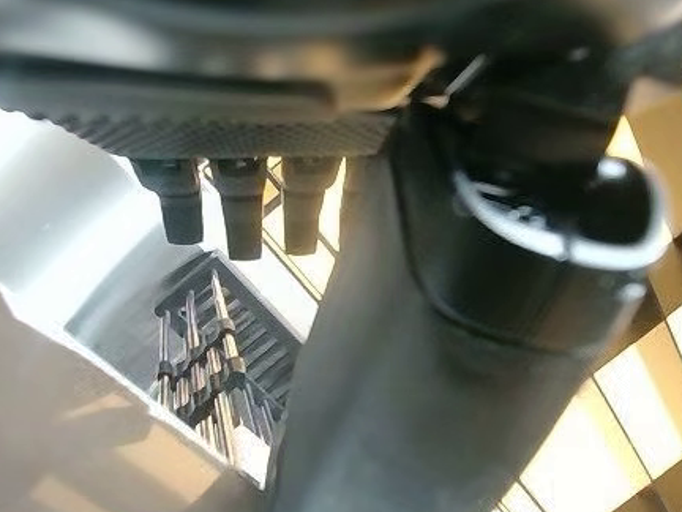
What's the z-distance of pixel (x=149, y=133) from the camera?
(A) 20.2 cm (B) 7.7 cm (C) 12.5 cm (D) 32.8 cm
B
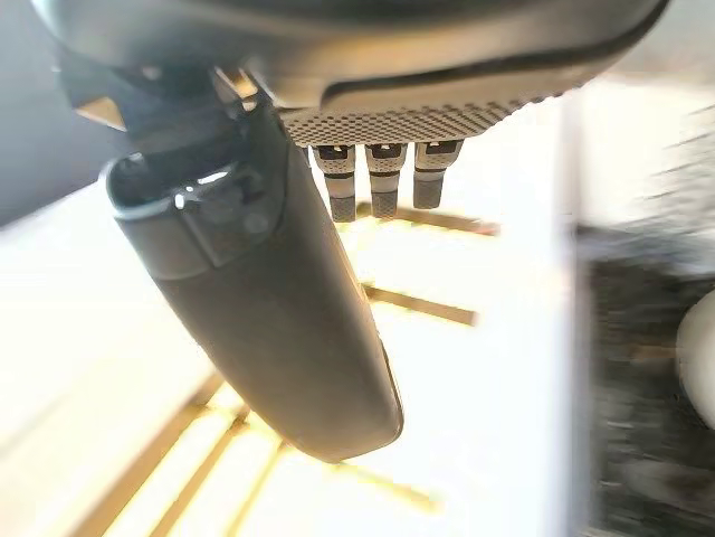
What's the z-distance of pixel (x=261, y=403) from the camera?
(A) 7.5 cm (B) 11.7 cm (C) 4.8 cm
A
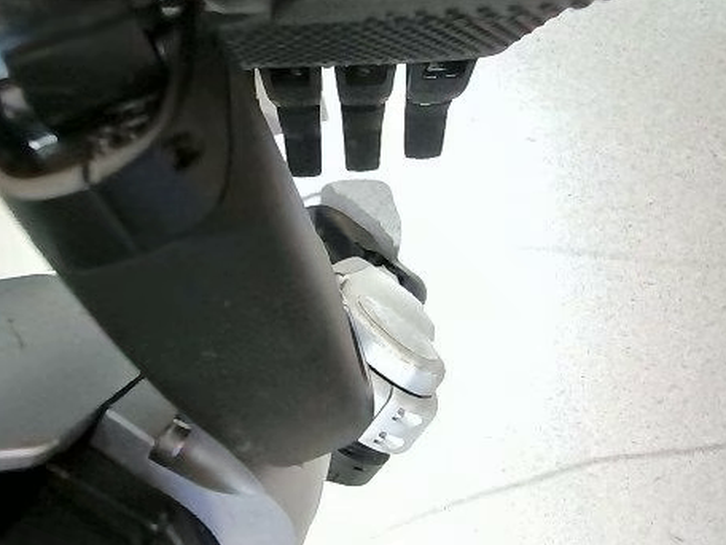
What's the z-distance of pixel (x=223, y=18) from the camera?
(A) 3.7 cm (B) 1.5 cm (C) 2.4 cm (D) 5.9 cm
D
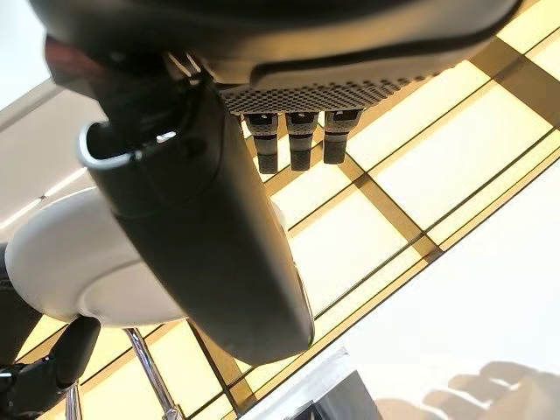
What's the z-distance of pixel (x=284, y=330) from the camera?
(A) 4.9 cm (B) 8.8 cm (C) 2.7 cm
B
